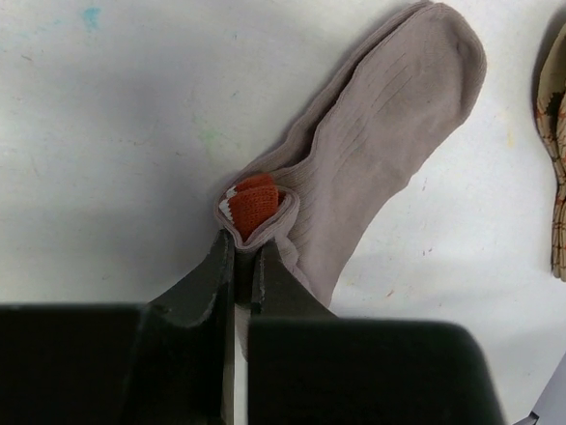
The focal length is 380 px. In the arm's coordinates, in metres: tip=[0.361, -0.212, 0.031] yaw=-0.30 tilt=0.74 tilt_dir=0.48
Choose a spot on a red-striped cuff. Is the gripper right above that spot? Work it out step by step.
Red-striped cuff: pixel (253, 202)
Going straight down, the gripper lands at: (226, 220)
Error right in the picture ~ 0.000 m
Error up in the picture ~ 0.017 m
Picture right, in the arm's axes = (cos(yaw), sin(yaw)) = (cos(-0.30), sin(-0.30)) = (0.955, -0.296)
Picture up, in the arm's axes = (-sin(yaw), cos(yaw)) = (0.296, 0.955)
Move = error right * picture right + error up * picture up = 0.000 * (0.955, -0.296) + 0.017 * (0.296, 0.955) = (0.005, 0.016) m
New position = tip + move = (0.361, -0.212) + (0.005, 0.016) = (0.366, -0.196) m
Length of the move = sqrt(0.005**2 + 0.016**2) = 0.017 m
Lined up (within 0.02 m)? 0.017 < 0.02, so yes
